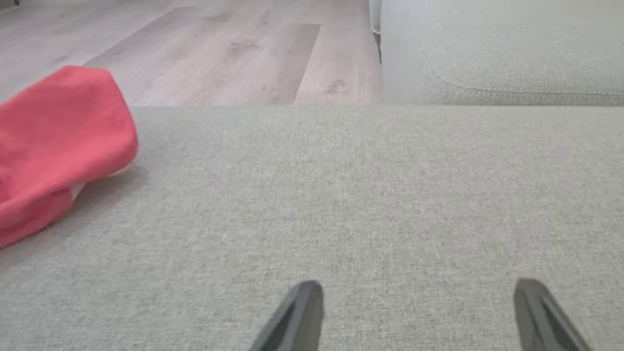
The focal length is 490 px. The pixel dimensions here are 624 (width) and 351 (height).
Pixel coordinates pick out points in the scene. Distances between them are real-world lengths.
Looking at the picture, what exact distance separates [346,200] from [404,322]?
0.092 meters

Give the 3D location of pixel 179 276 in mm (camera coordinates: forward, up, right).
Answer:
(216, -43, -55)

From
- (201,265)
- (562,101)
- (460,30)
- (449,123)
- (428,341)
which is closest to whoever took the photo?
(428,341)

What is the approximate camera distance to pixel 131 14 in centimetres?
257.8

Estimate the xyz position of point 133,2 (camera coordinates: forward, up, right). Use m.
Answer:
(2.878, 0.862, -0.878)

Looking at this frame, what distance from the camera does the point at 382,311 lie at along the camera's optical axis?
18.6 centimetres

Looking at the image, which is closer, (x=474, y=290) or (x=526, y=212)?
(x=474, y=290)

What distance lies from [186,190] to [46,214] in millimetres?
63

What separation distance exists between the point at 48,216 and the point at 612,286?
25.9 centimetres

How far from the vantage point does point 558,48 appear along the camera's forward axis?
2.038ft

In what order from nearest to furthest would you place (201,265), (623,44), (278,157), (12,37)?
(201,265)
(278,157)
(623,44)
(12,37)

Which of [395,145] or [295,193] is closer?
[295,193]

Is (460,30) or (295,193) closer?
(295,193)

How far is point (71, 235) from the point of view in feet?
0.826

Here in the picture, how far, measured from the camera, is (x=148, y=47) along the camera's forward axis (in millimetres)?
2075

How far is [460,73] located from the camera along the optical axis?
604 mm

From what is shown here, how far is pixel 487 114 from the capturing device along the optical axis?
0.372 m

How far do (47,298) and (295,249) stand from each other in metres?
0.099

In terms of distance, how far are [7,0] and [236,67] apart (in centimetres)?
175.6

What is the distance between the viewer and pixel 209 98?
5.081 ft

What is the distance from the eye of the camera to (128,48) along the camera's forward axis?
2.073 meters

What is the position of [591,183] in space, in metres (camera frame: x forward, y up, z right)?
(0.254, -0.002, 0.156)

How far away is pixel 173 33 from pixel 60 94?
205.8 centimetres
